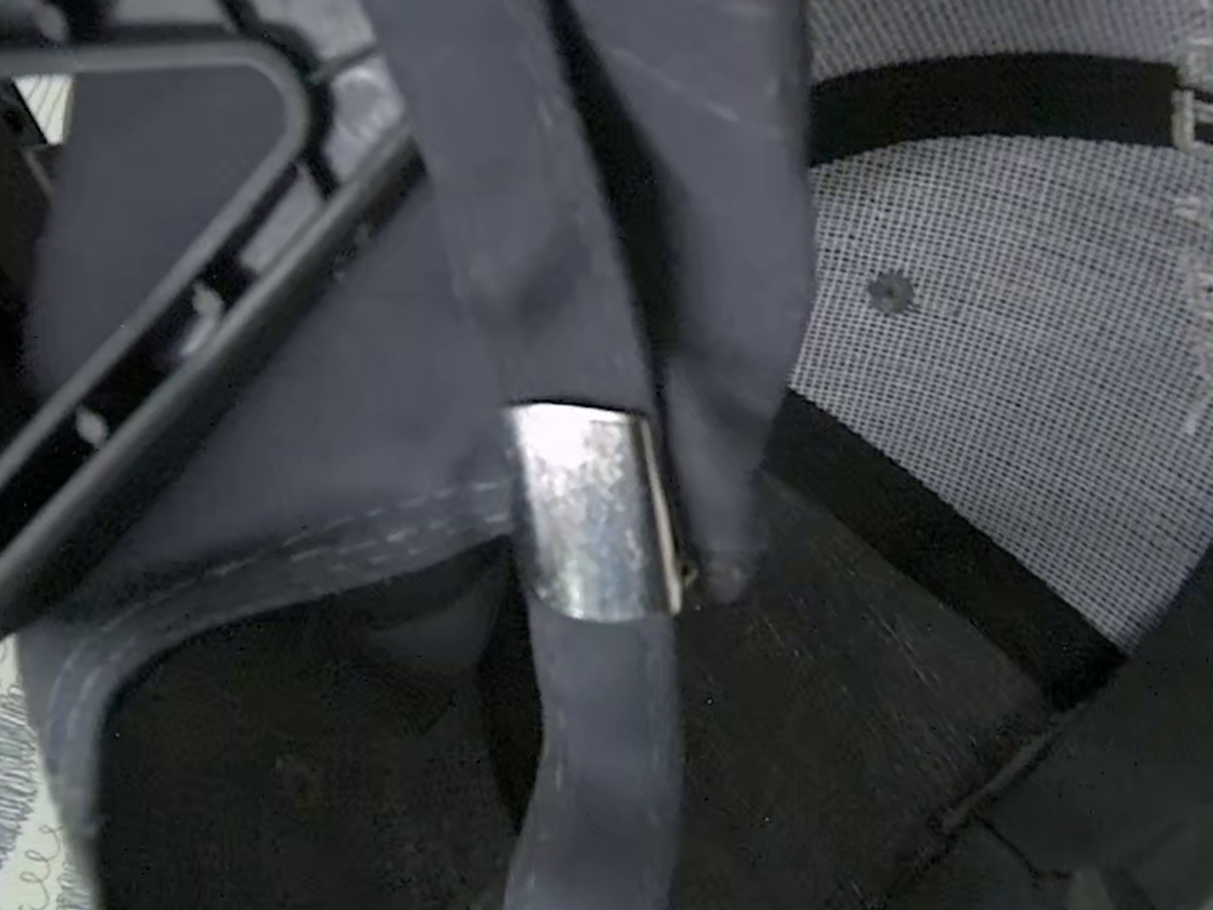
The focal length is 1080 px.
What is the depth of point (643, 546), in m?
0.095
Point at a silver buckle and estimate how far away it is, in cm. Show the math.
Pixel: (593, 512)
Edge pixels: (522, 518), (661, 505)
Apparent size = √((661 - 522)² + (518 - 505)²) = 140 px
Real size ≈ 1.3 cm
Depth = focal length × real size / apparent size = 1080 × 1.3 / 140 = 10.0 cm
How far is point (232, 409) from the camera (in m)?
0.106
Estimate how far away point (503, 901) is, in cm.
10.7
